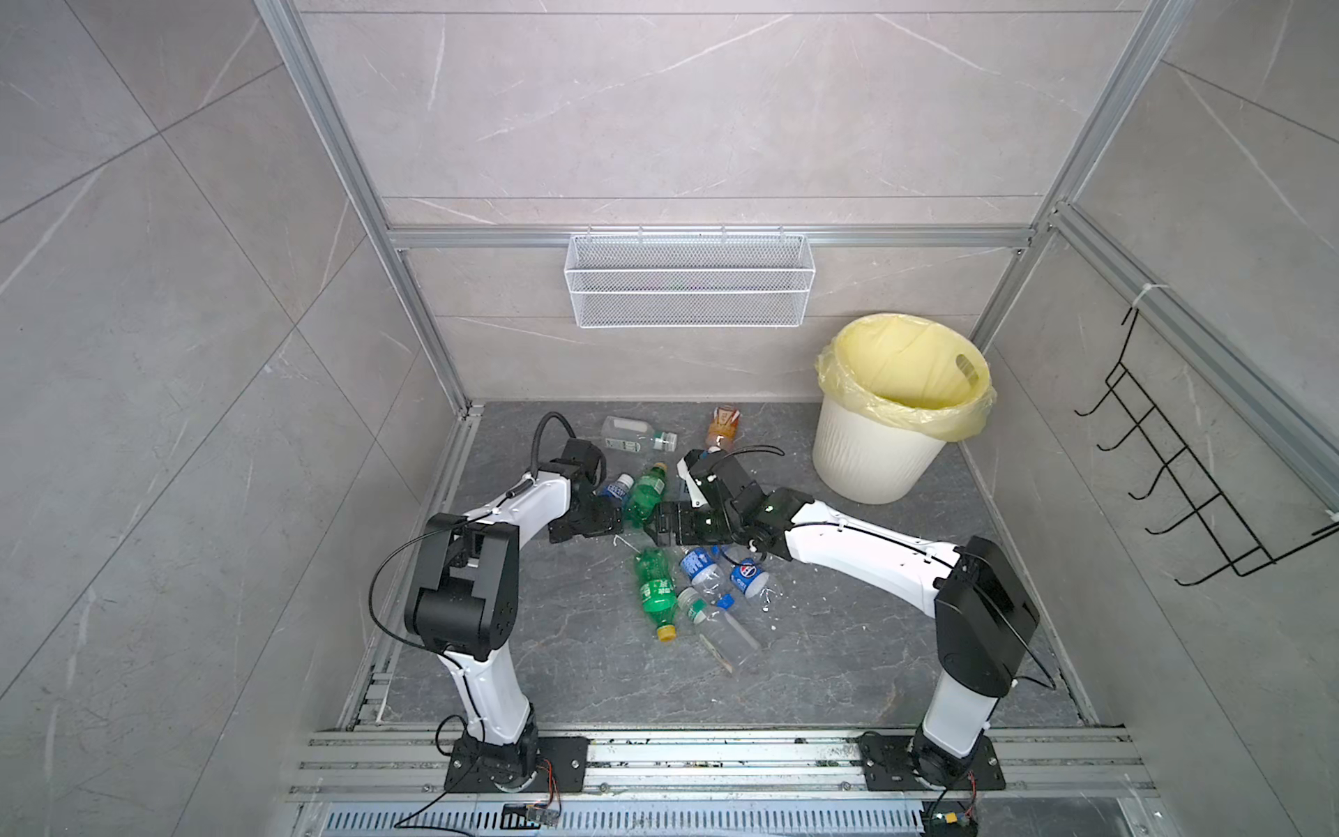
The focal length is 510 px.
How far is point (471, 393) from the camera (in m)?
1.256
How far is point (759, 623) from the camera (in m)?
0.888
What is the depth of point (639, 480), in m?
1.034
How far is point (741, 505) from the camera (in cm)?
66.0
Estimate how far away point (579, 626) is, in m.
0.888
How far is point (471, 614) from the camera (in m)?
0.496
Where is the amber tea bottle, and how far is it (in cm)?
(724, 420), 112.2 cm
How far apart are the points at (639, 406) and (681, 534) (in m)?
0.542
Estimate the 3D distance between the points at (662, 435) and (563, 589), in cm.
37.9
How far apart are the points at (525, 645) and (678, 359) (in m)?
0.676
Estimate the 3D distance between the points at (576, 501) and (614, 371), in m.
0.537
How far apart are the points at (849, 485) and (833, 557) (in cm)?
46.7
